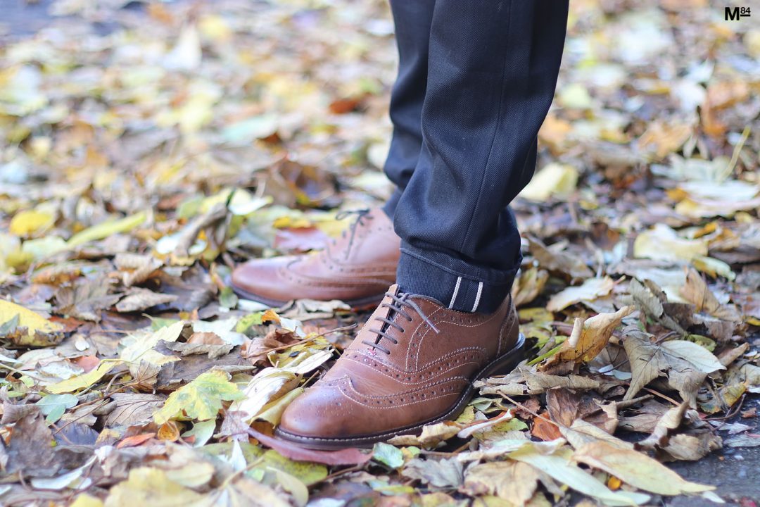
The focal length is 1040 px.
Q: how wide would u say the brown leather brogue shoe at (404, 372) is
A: The breadth of the brown leather brogue shoe at (404, 372) is about 123 millimeters.
